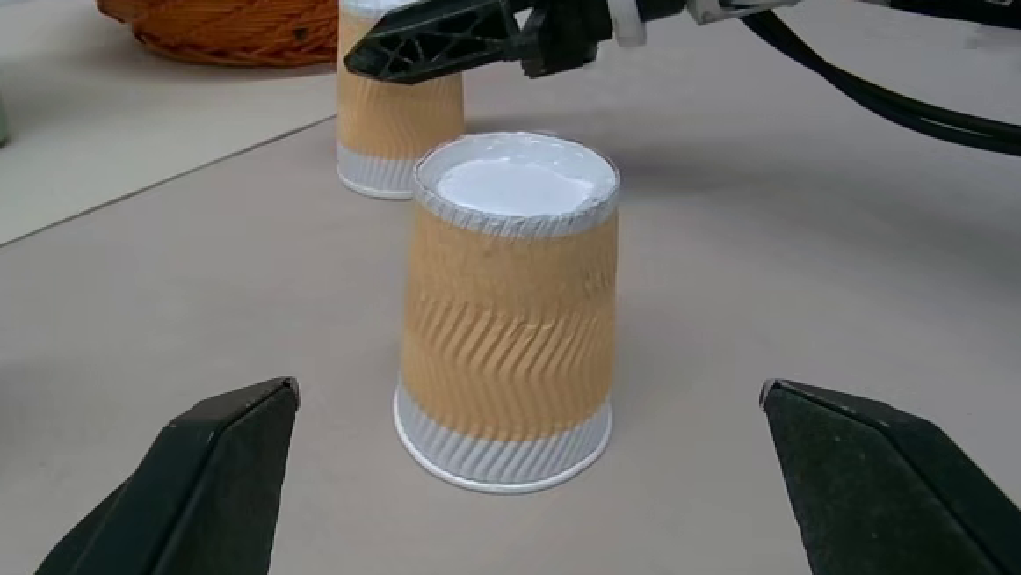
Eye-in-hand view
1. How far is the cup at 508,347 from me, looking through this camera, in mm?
That's 186 mm.
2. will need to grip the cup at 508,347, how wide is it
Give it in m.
It measures about 0.060 m.
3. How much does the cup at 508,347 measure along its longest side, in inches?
Roughly 4.1 in.
